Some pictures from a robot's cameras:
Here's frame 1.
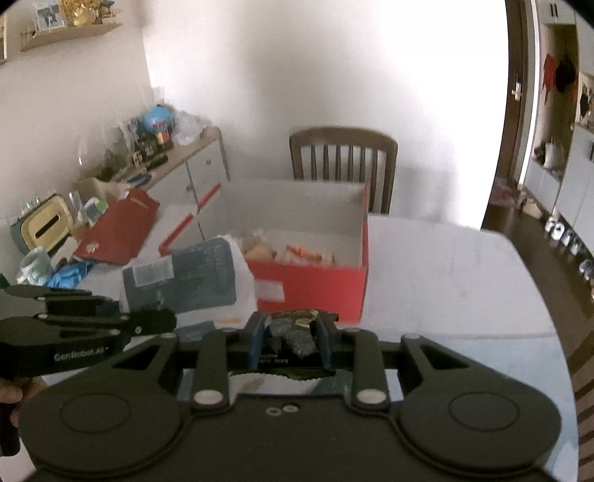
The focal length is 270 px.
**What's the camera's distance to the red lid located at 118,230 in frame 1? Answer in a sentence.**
The red lid located at 118,230 in frame 1 appears at a camera distance of 21.6 inches.

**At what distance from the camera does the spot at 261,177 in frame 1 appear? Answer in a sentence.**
The scene depth at the spot at 261,177 in frame 1 is 51.6 inches.

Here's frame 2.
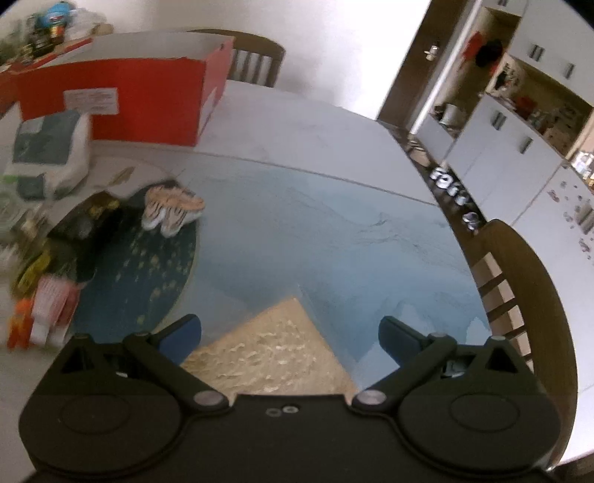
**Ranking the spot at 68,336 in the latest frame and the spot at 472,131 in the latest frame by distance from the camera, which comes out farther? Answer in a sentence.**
Of the spot at 68,336 in the latest frame and the spot at 472,131 in the latest frame, the more remote from the camera is the spot at 472,131 in the latest frame.

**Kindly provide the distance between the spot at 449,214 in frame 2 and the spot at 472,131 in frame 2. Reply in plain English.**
Straight-line distance, the spot at 449,214 in frame 2 to the spot at 472,131 in frame 2: 30.7 inches.

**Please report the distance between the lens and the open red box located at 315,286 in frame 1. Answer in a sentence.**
Looking through the camera, the open red box located at 315,286 in frame 1 is about 12.8 inches away.

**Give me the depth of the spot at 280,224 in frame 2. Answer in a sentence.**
The distance from the camera to the spot at 280,224 in frame 2 is 9.9 inches.

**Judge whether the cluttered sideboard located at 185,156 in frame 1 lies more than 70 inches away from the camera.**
nope

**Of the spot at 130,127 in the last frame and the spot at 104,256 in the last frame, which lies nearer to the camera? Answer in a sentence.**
Of the spot at 130,127 in the last frame and the spot at 104,256 in the last frame, nearest the camera position is the spot at 104,256 in the last frame.

